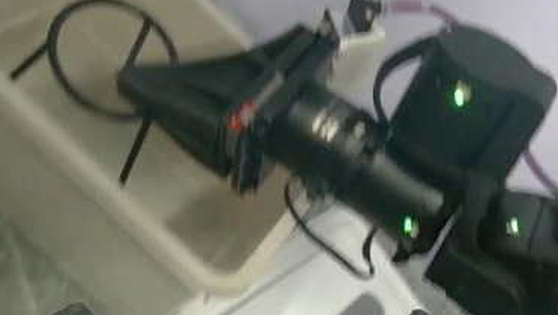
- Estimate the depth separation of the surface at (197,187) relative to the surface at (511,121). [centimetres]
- approx. 28.6 cm
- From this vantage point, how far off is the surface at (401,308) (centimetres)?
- approx. 66.6 cm
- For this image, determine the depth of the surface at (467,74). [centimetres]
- approx. 32.2 cm
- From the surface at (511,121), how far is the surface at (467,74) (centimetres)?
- approx. 3.4 cm
